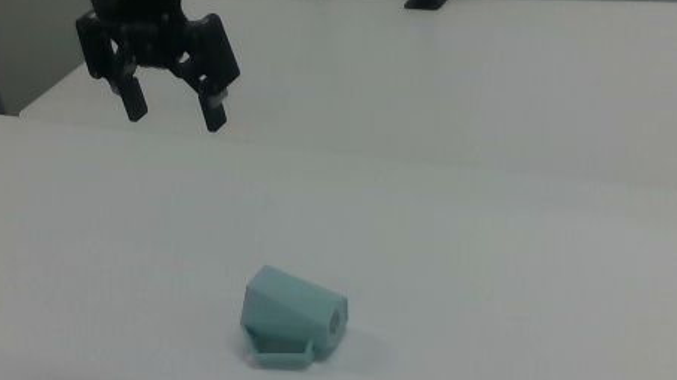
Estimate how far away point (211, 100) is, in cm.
77.1
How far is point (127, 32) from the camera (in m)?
0.765
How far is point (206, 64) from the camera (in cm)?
74.1
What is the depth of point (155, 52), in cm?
75.6
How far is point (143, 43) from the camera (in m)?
0.754
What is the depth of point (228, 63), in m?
0.755
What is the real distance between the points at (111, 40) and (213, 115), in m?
0.125
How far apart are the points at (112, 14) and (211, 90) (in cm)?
10.1
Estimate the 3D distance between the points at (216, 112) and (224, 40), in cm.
6.4
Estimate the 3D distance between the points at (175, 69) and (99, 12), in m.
0.076
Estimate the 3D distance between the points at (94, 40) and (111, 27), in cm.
3.0
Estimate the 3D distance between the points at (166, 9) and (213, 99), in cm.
8.5
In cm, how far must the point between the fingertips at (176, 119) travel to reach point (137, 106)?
4.4
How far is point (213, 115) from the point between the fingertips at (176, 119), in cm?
5.3
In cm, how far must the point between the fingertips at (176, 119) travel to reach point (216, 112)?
5.8
